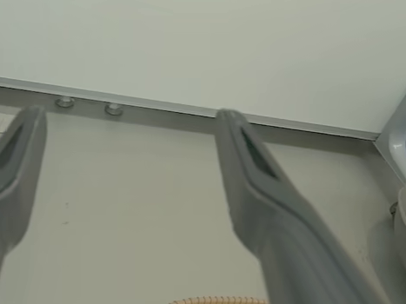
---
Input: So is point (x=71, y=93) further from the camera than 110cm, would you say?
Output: no
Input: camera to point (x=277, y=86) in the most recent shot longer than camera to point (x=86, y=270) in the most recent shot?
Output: yes
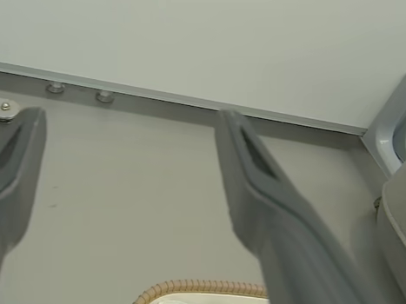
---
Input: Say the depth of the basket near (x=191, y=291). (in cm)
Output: The range from the camera to the basket near (x=191, y=291) is 48.3cm.
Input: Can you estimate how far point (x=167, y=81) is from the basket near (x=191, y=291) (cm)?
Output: The distance from the basket near (x=191, y=291) to point (x=167, y=81) is 49.1cm.
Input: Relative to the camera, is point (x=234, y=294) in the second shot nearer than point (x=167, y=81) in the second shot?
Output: yes
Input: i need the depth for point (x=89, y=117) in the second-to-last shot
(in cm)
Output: The distance between the lens and point (x=89, y=117) in the second-to-last shot is 91.7cm.
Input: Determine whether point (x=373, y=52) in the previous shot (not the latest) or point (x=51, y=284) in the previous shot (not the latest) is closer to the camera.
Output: Between point (x=373, y=52) in the previous shot (not the latest) and point (x=51, y=284) in the previous shot (not the latest), the lens is nearest to point (x=51, y=284) in the previous shot (not the latest).
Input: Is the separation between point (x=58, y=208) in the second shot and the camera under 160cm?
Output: yes
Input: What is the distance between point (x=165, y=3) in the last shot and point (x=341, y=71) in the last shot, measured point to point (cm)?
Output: As the crow flies, point (x=165, y=3) in the last shot to point (x=341, y=71) in the last shot is 39.2cm.
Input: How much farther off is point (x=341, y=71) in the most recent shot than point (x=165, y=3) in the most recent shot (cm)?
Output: The range offset of point (x=341, y=71) in the most recent shot beyond point (x=165, y=3) in the most recent shot is 15.8cm.
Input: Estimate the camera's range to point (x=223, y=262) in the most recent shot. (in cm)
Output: Seen from the camera, point (x=223, y=262) in the most recent shot lies at a depth of 72.3cm.
